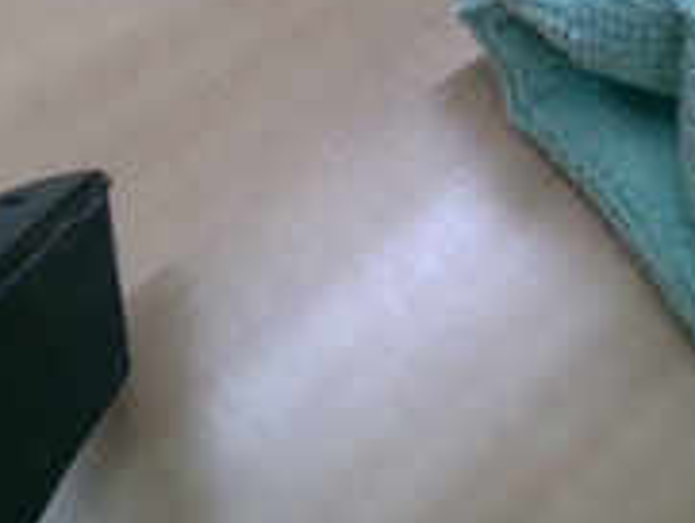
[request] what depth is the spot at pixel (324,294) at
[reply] ~0.109 meters
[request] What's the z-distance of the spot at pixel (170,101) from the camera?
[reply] ~0.121 meters
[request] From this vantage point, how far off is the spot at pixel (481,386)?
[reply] ~0.103 meters
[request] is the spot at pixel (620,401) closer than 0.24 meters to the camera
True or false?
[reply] True
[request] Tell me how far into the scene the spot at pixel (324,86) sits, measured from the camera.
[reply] ~0.120 meters
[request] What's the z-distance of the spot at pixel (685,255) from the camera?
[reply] ~0.103 meters
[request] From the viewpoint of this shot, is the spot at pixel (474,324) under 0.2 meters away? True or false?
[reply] True
